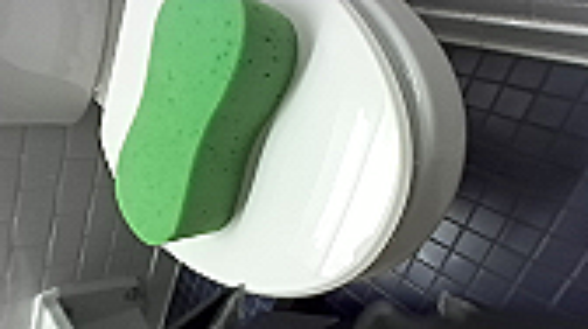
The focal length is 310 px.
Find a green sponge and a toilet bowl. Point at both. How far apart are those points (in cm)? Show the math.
Green sponge: at (222, 61), depth ≈ 21.9 cm
Toilet bowl: at (351, 180), depth ≈ 22.9 cm
Difference across the image ≈ 12.8 cm
Depth difference = 22.9 - 21.9 = 1.0 cm
Distance = √(difference across the image² + depth difference²) = √(12.8² + 1.0²) = 12.8 cm
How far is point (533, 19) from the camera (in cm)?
43.2
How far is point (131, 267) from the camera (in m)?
0.99
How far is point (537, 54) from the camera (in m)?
0.50
